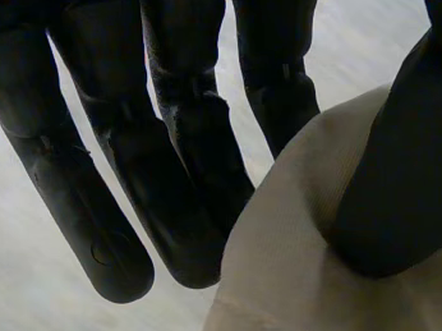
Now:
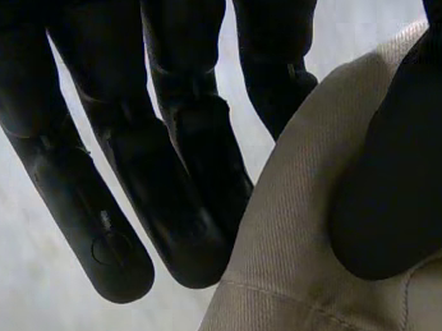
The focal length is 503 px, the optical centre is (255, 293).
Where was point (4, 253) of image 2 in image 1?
out of view
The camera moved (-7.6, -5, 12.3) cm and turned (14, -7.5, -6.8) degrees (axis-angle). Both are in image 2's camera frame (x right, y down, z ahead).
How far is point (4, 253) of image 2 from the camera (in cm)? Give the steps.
Match in image 1: out of view, so can't triangulate
Depth by eye ≈ 65.5 cm
